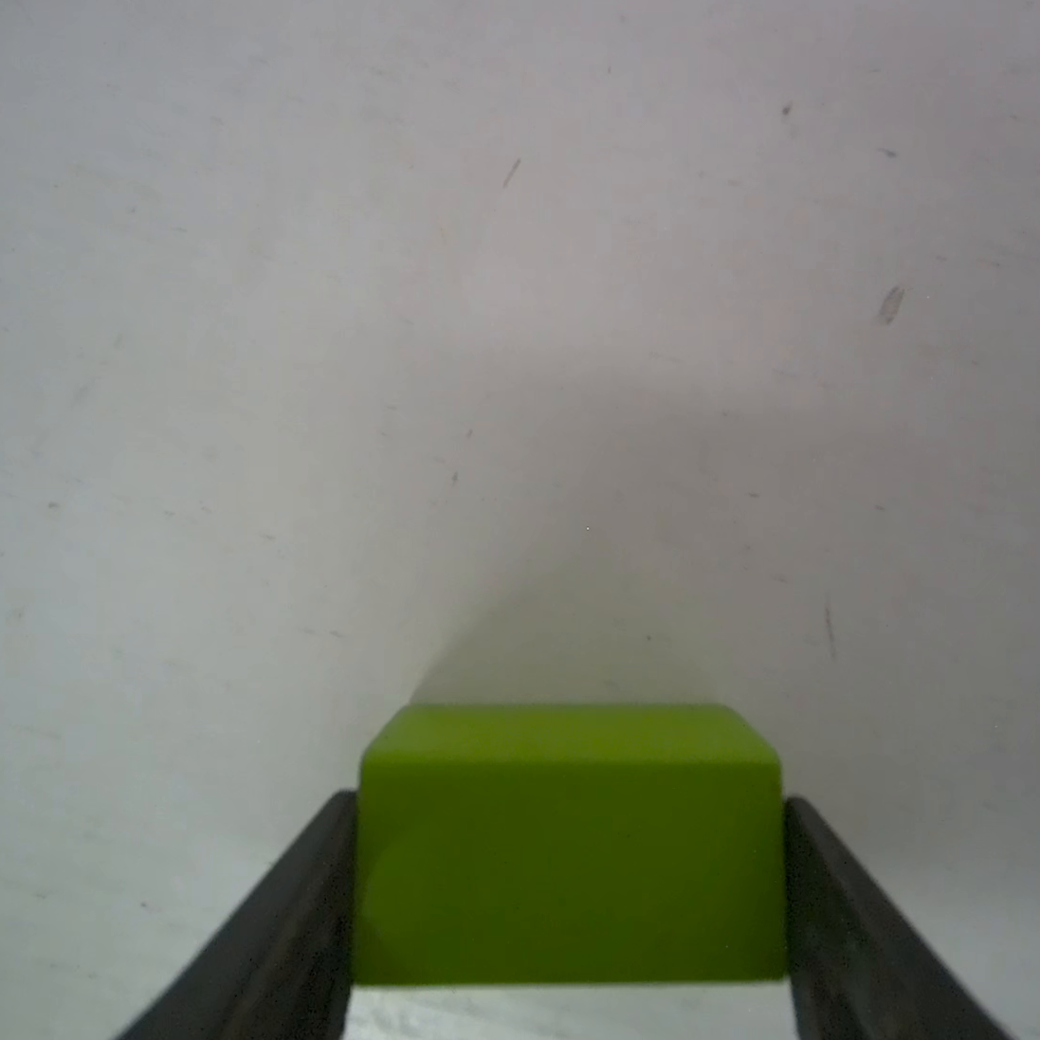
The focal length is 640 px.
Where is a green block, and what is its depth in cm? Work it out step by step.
Pixel: (566, 839)
Edges: (357, 845), (781, 844)
Size in pixels = sqrt((781 - 357)^2 + (845 - 844)^2) = 424 px
Real size ≈ 5.8 cm
Distance = focal length * real size / size in pixels = 640 * 5.8 / 424 = 8.8 cm
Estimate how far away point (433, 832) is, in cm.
8.6
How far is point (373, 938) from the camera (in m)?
0.084
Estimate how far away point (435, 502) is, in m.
0.123
